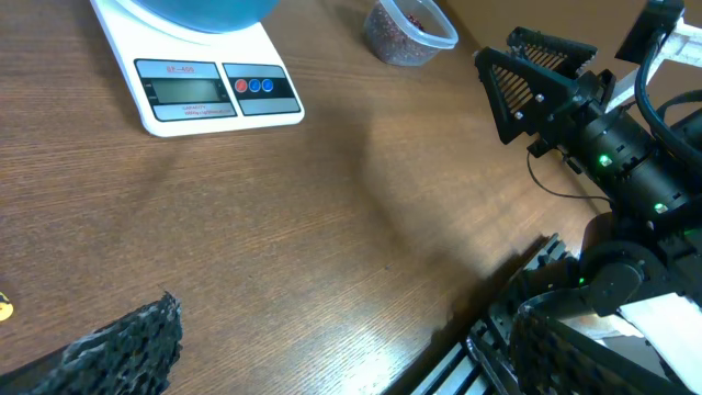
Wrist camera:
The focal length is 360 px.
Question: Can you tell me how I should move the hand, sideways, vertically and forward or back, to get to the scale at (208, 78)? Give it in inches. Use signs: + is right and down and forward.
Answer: -4.9, -1.2, +9.8

